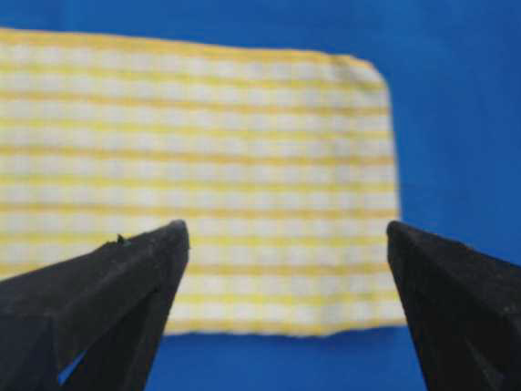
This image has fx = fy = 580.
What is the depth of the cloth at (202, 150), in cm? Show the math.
Physical span ≈ 13.5 cm
Opposite edges: (198, 330), (205, 45)
Span in the image = √((205 - 198)² + (330 - 45)²) = 285 px
Distance = focal length × physical span / span in the image = 580 × 13.5 / 285 = 27.5 cm
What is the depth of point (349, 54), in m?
0.299
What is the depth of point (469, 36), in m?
0.316
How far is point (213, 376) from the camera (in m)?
0.252
